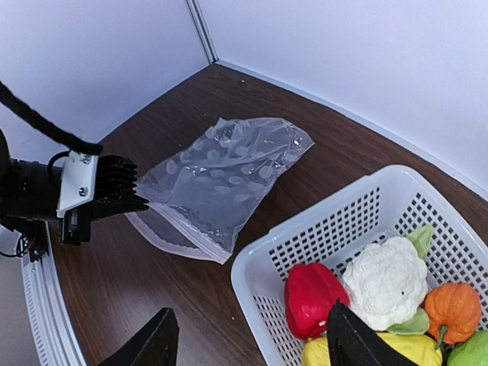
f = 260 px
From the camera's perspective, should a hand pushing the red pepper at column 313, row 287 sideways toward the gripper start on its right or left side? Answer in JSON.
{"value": "right"}
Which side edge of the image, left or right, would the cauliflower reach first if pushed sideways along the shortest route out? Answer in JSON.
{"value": "right"}
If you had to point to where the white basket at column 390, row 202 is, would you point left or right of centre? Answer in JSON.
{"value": "right"}
